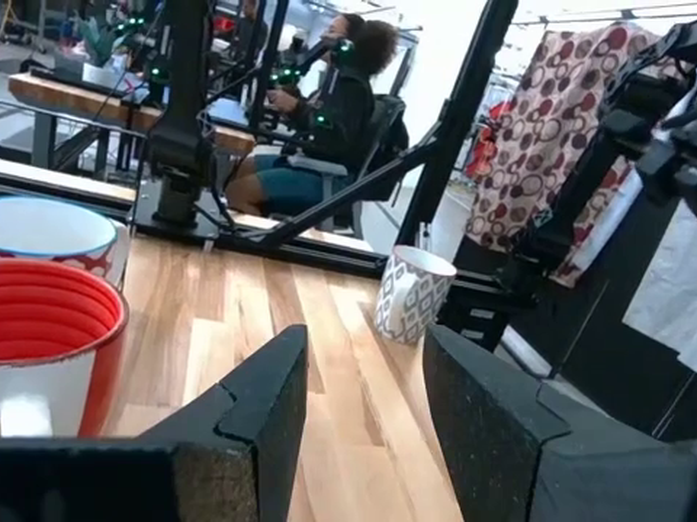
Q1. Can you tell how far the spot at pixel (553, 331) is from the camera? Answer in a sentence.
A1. From the look of it, the spot at pixel (553, 331) is 252.1cm from the camera.

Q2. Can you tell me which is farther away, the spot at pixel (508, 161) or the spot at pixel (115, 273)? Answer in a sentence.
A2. Ranking the spot at pixel (508, 161) and the spot at pixel (115, 273) by depth, the farther comes out as the spot at pixel (508, 161).

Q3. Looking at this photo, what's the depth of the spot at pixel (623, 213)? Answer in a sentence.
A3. From the lens, the spot at pixel (623, 213) is about 217.7cm away.

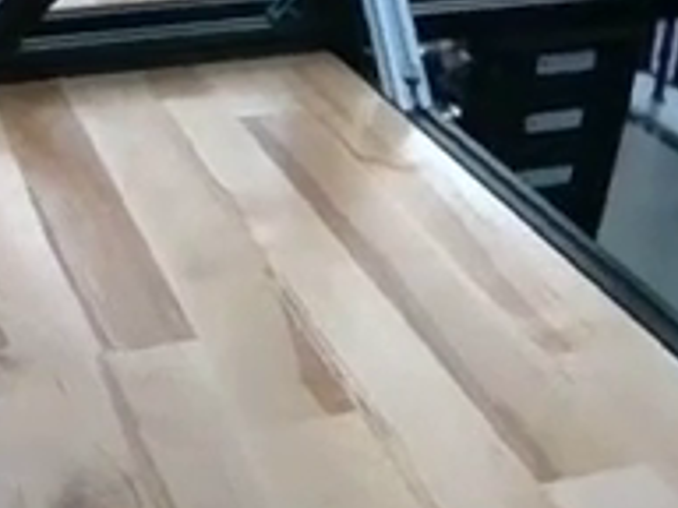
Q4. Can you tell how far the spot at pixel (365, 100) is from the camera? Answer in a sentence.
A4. From the look of it, the spot at pixel (365, 100) is 70.4cm from the camera.

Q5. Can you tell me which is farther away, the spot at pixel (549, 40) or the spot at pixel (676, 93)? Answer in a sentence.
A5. Ranking the spot at pixel (549, 40) and the spot at pixel (676, 93) by depth, the farther comes out as the spot at pixel (676, 93).

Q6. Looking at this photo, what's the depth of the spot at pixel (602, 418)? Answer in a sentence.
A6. From the lens, the spot at pixel (602, 418) is about 44.0cm away.

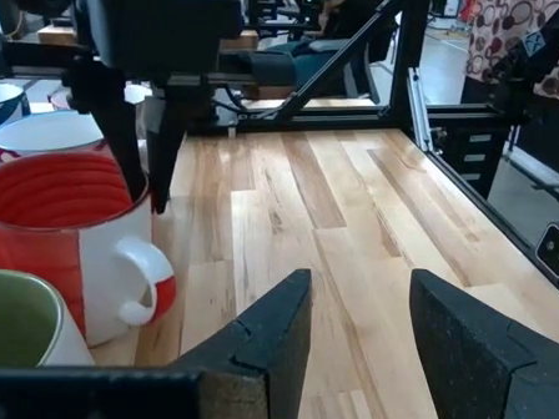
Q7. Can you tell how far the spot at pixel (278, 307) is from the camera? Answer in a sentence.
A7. From the look of it, the spot at pixel (278, 307) is 8.1cm from the camera.

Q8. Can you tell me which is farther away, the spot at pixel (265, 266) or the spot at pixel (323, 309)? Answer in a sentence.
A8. Ranking the spot at pixel (265, 266) and the spot at pixel (323, 309) by depth, the farther comes out as the spot at pixel (265, 266).

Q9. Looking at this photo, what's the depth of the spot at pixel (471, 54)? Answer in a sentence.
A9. From the lens, the spot at pixel (471, 54) is about 260.0cm away.

